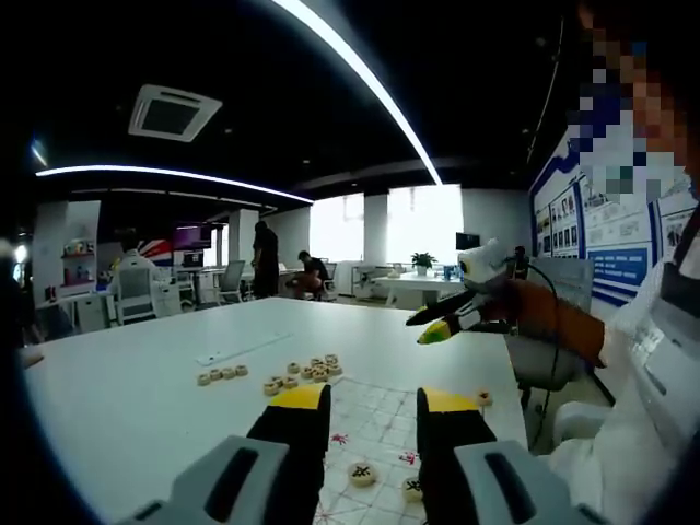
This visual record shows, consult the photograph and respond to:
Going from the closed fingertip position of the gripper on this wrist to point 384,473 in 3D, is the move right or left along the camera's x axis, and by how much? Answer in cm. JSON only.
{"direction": "right", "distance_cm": 2.0}

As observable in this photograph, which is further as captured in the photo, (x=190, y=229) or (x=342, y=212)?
(x=342, y=212)

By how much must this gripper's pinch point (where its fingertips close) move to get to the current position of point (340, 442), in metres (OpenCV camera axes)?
(-0.030, 0.139, 0.104)

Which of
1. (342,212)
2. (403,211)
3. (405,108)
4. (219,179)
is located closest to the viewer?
(405,108)

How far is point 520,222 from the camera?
3.785 m

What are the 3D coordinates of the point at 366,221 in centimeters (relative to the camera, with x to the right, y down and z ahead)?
(-1.8, -140.8, 514.1)

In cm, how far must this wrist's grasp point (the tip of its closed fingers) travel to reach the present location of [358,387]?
26.8

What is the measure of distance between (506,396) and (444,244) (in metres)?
4.493

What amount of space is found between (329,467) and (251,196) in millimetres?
6120

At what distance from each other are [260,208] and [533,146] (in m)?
6.674

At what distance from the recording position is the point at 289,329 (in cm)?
68.1

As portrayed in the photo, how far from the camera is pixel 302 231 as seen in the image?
232.20 inches

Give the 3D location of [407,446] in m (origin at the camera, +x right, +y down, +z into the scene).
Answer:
(0.046, 0.190, 0.217)

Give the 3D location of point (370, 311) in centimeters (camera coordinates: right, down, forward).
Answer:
(1.0, 11.4, 94.6)

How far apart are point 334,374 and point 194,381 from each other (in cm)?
27.8

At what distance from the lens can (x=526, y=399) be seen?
929 millimetres

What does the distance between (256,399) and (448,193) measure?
494.6 cm

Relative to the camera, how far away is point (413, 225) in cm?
470.6

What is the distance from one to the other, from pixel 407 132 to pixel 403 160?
4.825 feet

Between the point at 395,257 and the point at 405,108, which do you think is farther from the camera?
the point at 395,257

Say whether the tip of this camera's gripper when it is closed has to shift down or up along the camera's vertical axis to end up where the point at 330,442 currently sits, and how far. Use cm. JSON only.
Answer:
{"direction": "down", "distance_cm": 14.0}

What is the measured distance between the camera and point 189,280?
3.832 meters

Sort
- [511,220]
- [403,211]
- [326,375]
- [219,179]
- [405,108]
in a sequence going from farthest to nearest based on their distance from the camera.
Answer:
[403,211]
[511,220]
[219,179]
[405,108]
[326,375]

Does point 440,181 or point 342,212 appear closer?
point 440,181

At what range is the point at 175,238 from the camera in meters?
2.237

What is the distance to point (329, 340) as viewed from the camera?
0.599 m

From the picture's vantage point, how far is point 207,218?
18.097 feet
